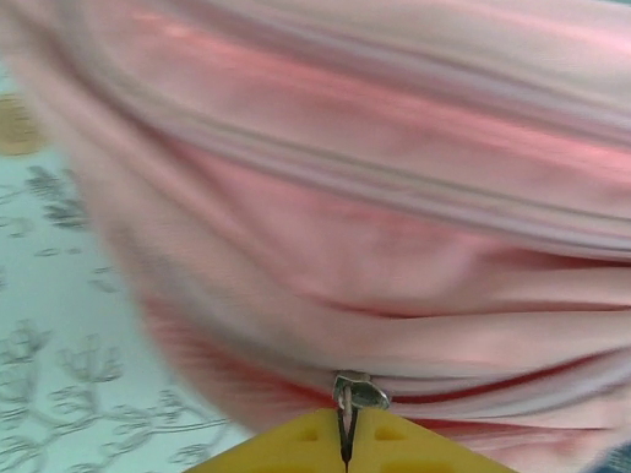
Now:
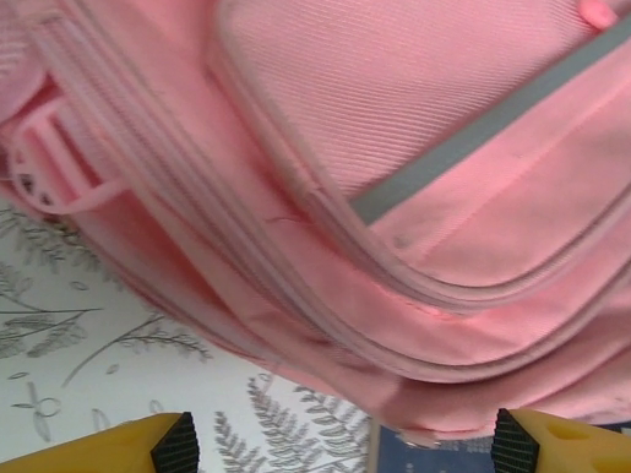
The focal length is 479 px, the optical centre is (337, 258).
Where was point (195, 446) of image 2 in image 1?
on the gripper
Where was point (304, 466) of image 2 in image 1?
hidden
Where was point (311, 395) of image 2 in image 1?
hidden
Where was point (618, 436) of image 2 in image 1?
on the gripper
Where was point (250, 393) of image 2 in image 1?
hidden
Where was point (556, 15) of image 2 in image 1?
out of view
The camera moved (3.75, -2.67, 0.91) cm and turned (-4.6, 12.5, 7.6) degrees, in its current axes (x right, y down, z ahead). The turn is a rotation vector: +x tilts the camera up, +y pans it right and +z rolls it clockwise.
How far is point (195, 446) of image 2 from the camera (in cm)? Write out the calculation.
Same point in image 1: it moves with the camera, so can't triangulate
Estimated depth: about 9.6 cm
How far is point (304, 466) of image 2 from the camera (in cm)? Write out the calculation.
Same point in image 1: hidden, so can't triangulate
Estimated depth: about 19.6 cm
